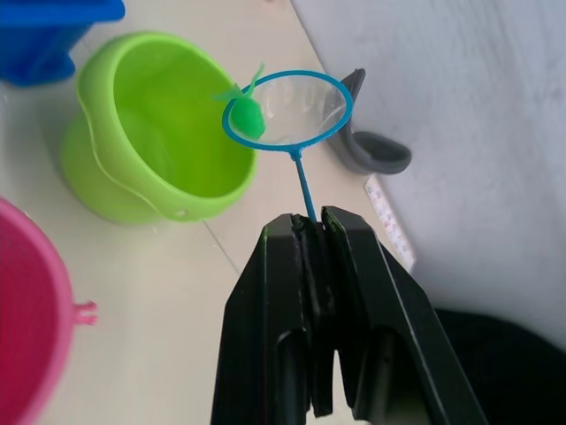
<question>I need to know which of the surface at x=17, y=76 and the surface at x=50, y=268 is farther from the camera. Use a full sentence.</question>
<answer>Looking at the surface at x=17, y=76 and the surface at x=50, y=268, the one further back is the surface at x=17, y=76.</answer>
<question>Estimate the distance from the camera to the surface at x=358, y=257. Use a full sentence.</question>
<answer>The distance from the camera to the surface at x=358, y=257 is 66 millimetres.</answer>
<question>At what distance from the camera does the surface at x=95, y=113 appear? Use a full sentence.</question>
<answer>From where the picture was taken, the surface at x=95, y=113 is about 187 millimetres away.</answer>
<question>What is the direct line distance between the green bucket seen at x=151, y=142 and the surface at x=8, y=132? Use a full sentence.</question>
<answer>The green bucket seen at x=151, y=142 and the surface at x=8, y=132 are 95 millimetres apart.</answer>
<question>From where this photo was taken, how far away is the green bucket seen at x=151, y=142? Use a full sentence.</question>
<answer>In camera coordinates, the green bucket seen at x=151, y=142 has a depth of 288 millimetres.</answer>
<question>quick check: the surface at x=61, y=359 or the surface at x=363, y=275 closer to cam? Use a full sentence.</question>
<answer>Between the surface at x=61, y=359 and the surface at x=363, y=275, the lens is nearest to the surface at x=363, y=275.</answer>
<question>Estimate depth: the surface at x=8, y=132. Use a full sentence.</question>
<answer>In this image, the depth of the surface at x=8, y=132 is roughly 230 millimetres.</answer>
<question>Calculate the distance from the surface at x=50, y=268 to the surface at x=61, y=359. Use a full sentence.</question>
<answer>The surface at x=61, y=359 lies at a distance from the surface at x=50, y=268 of about 41 millimetres.</answer>
